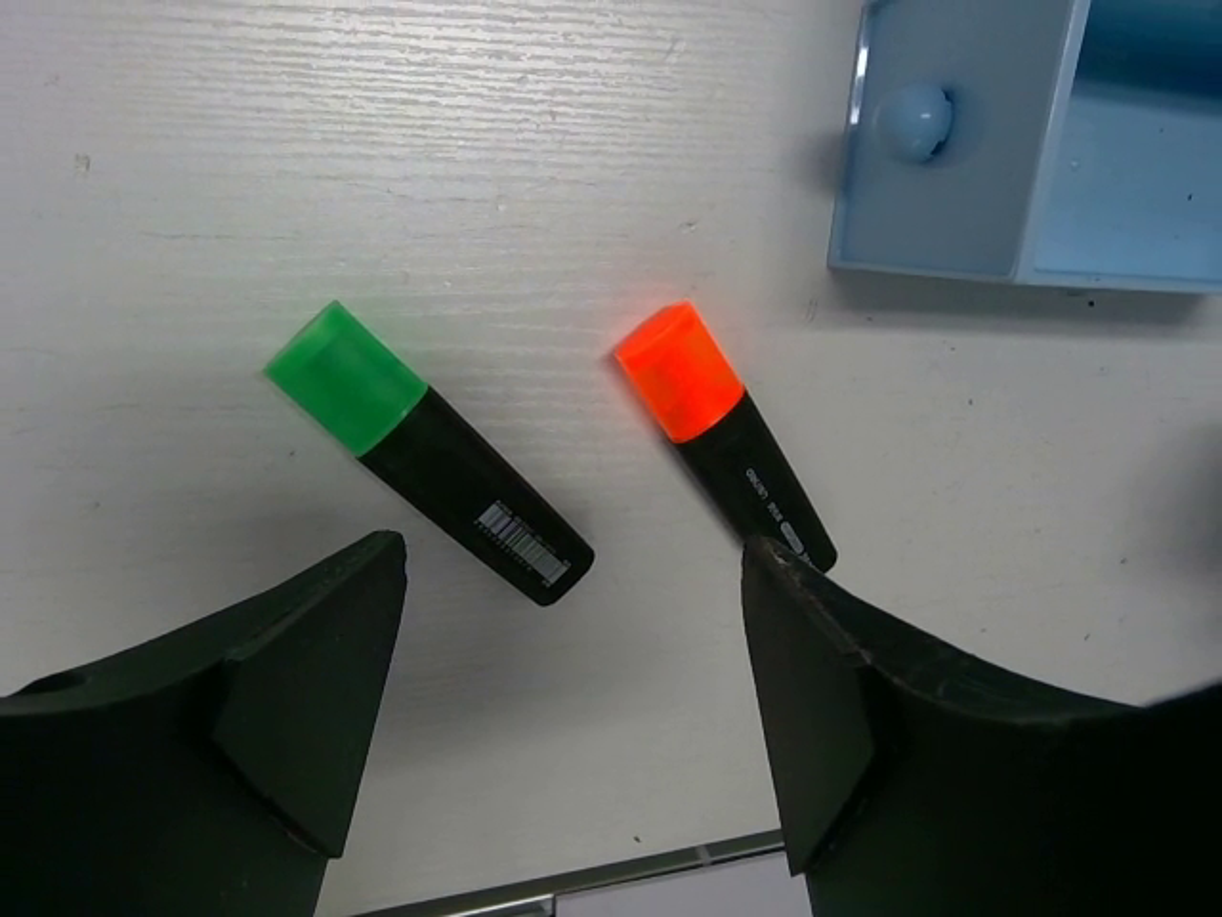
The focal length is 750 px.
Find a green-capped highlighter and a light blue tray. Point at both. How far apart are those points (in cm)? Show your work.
Green-capped highlighter: pixel (430, 455), depth ≈ 19.9 cm
Light blue tray: pixel (936, 211), depth ≈ 18.6 cm
Gap across the image ≈ 14.3 cm
Depth gap = 19.9 - 18.6 = 1.3 cm
Total distance = √(gap across the image² + depth gap²) = √(14.3² + 1.3²) = 14.4 cm
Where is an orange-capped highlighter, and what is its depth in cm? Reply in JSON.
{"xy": [726, 449], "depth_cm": 22.1}
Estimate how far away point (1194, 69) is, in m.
0.237
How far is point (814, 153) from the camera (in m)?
0.219
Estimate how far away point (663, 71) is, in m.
0.201
